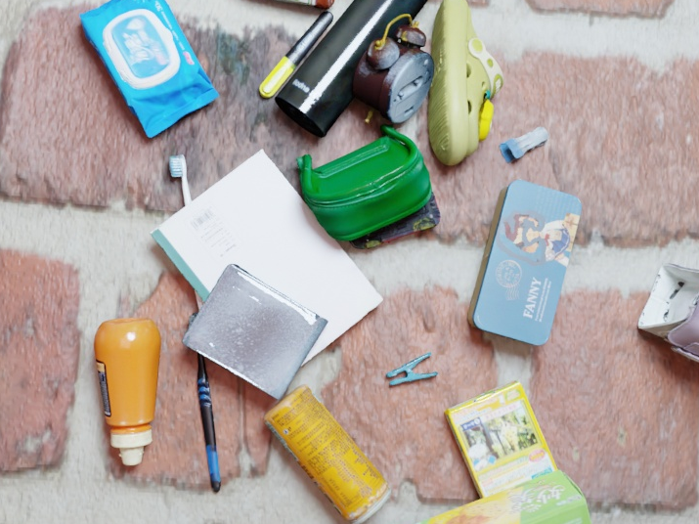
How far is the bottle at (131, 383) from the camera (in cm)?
91.9
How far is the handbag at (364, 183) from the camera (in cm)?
95.0
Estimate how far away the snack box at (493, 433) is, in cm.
96.1
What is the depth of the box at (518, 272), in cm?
97.6
